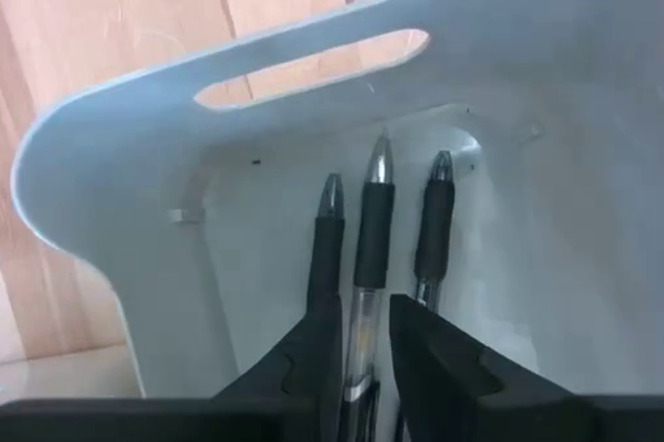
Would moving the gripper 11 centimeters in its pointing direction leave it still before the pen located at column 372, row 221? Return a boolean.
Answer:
false
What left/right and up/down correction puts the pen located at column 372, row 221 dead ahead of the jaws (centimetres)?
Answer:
0.7 centimeters to the right; 0.6 centimeters up
